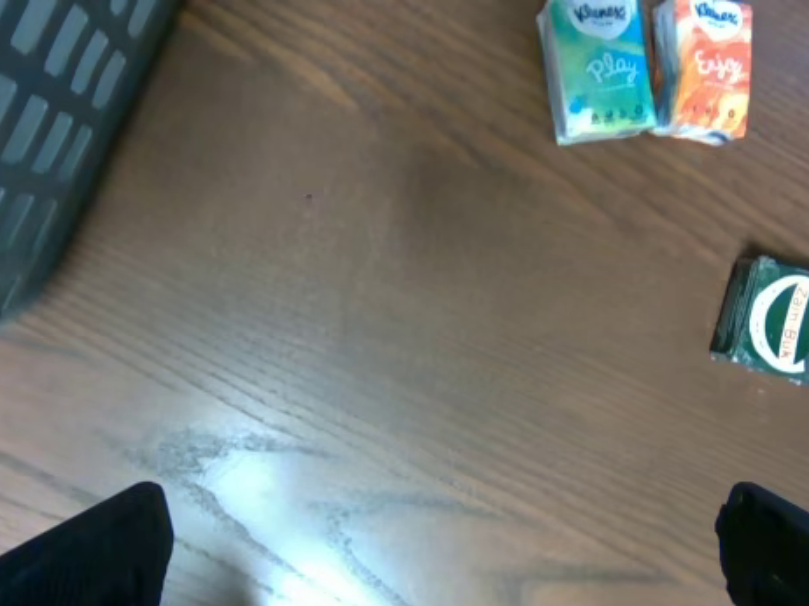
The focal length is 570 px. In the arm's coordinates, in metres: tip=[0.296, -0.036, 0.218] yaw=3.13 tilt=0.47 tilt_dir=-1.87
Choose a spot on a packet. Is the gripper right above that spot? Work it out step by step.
Packet: at (597, 70)
Where the gripper would land: (379, 371)
Offset right in the image ~ 0.111 m
Offset up in the image ~ 0.163 m
Image right, in the arm's axes = (cos(yaw), sin(yaw)) = (cos(3.13), sin(3.13)) = (-1.000, 0.012)
Image up, in the arm's axes = (-sin(yaw), cos(yaw)) = (-0.012, -1.000)
Move = offset right * image right + offset up * image up = 0.111 * (-1.000, 0.012) + 0.163 * (-0.012, -1.000) = (-0.113, -0.162) m
Goal = tip + move = (0.296, -0.036) + (-0.113, -0.162) = (0.183, -0.198) m
Length of the move = sqrt((-0.113)**2 + (-0.162)**2) = 0.198 m
Lined up (within 0.02 m)? 0.198 >= 0.02, so no
